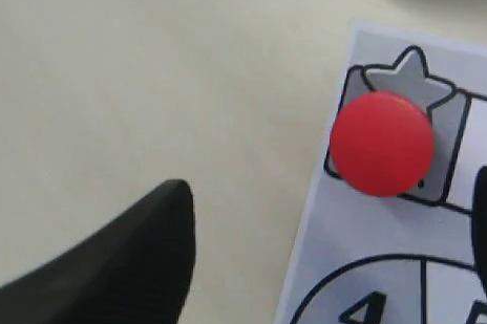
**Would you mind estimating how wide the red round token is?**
33 millimetres

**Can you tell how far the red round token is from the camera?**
166 millimetres

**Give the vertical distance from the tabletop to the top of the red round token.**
57 millimetres

